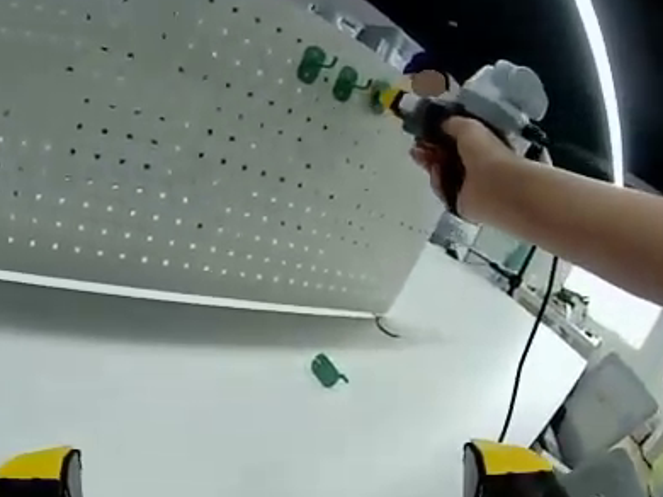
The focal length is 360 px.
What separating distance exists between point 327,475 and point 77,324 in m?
0.28

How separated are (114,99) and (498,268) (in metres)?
2.16

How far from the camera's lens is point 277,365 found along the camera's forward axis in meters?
0.39

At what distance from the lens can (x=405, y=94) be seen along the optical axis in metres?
0.36

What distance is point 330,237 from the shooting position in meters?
0.50

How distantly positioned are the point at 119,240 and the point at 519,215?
37.9cm

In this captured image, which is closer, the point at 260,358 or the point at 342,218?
the point at 260,358

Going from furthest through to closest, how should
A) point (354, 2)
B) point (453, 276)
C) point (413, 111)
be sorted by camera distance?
point (354, 2) → point (453, 276) → point (413, 111)

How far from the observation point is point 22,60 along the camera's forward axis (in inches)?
7.78

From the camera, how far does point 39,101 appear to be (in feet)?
0.74

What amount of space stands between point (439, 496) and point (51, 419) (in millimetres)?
367

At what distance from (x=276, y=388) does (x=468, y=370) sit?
1.443 ft

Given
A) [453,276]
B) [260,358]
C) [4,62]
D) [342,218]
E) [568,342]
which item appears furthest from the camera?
[568,342]

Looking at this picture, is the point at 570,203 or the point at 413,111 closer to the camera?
the point at 570,203

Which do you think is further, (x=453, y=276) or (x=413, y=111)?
(x=453, y=276)

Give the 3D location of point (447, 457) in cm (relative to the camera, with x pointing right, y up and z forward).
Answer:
(15.0, -24.2, 36.6)

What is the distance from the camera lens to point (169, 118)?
1.015ft

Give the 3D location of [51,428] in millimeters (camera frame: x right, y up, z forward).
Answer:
(-195, -126, 175)

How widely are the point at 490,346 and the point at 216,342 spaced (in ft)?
2.40

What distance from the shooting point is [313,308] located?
0.57 meters

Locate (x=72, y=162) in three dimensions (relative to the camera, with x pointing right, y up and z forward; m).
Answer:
(-0.240, 0.089, 0.271)

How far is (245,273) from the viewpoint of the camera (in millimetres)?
448

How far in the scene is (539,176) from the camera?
0.24 m
